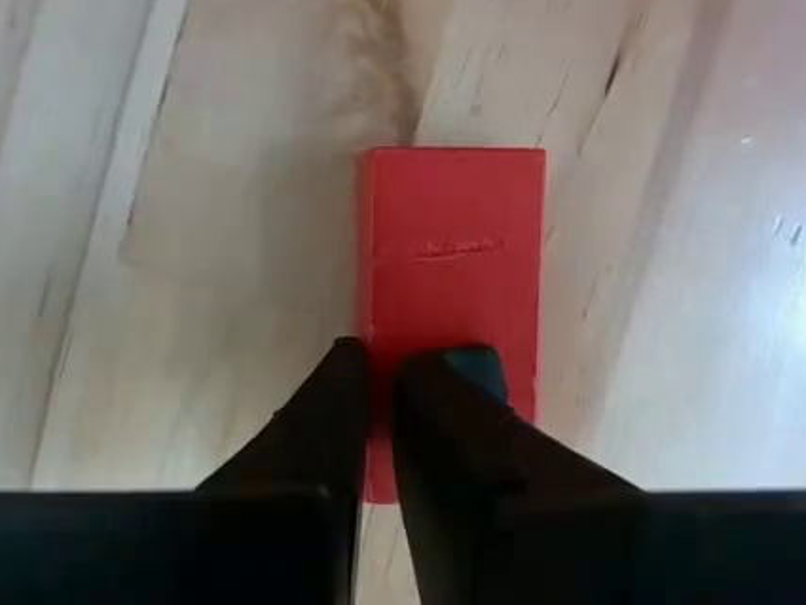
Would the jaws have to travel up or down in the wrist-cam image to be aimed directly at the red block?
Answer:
Up, in the camera frame.
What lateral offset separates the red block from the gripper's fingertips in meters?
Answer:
Close to 0.008 m right.
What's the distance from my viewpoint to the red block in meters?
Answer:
Somewhere near 0.096 m.
